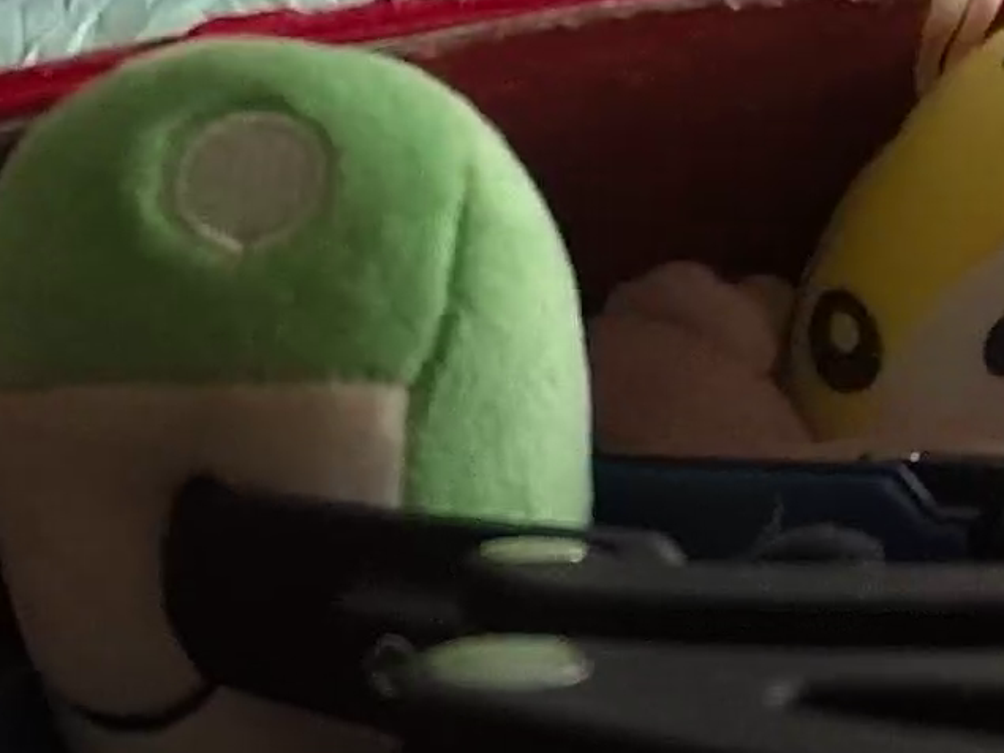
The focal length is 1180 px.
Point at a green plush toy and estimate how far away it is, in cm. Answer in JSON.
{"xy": [263, 263], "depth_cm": 10.5}
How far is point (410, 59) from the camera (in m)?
0.160
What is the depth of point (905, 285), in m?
0.178
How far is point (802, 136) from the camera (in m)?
0.200
